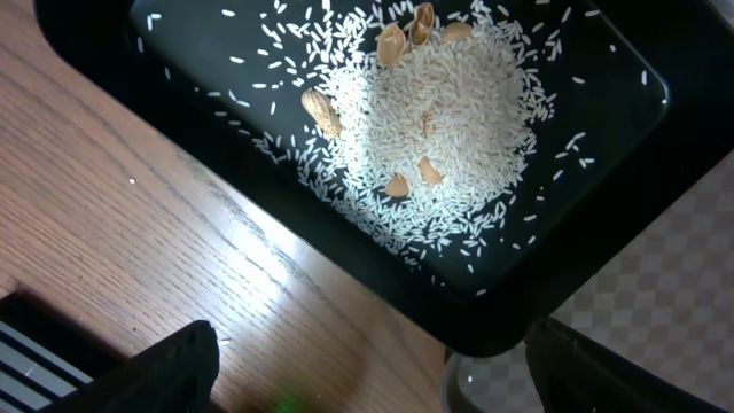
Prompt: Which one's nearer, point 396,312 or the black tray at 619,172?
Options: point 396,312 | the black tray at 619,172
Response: the black tray at 619,172

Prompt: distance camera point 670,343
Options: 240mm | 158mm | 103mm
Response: 240mm

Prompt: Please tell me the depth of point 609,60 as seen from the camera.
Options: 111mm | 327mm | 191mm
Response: 191mm

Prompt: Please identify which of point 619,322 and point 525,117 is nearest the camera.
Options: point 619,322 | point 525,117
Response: point 525,117

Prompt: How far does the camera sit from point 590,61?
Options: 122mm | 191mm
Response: 191mm

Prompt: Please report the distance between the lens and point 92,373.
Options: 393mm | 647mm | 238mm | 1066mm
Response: 238mm

